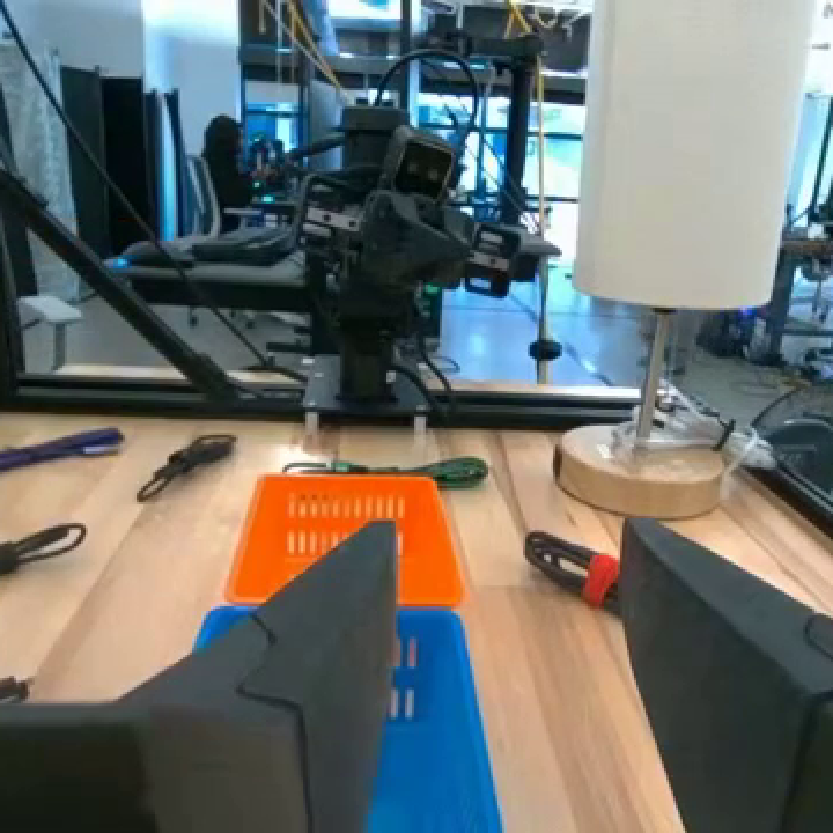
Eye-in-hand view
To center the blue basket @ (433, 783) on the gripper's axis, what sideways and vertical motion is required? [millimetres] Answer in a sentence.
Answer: Centering the claw on the blue basket @ (433, 783) means moving it 15 mm left and 172 mm down.
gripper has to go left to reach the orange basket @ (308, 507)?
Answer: Yes.
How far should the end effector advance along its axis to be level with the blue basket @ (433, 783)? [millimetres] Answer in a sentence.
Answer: The fingertips would draw level with the blue basket @ (433, 783) after a forward move of 120 mm.
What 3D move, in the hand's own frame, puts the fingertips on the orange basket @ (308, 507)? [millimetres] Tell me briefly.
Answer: Shift 98 mm left, 163 mm down and 330 mm forward.
